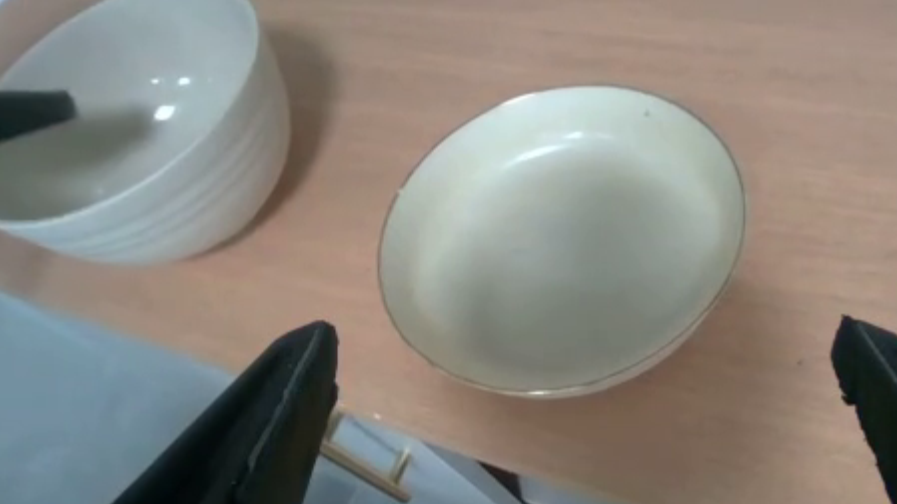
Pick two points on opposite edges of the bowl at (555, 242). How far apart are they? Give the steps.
Physical span ≈ 14.8 cm
Edge pixels: (380, 242), (742, 242)
Span in pixels = 742 - 380 = 362 px
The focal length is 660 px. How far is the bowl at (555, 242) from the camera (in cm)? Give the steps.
Depth = focal length · physical span / span in pixels = 660 · 14.8 / 362 = 27.0 cm
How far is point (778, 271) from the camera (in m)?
0.244
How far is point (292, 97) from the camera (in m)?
0.374
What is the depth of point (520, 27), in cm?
35.9
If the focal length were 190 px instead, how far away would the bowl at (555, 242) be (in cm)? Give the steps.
Depth = focal length · physical span / span in pixels = 190 · 14.8 / 362 = 7.8 cm
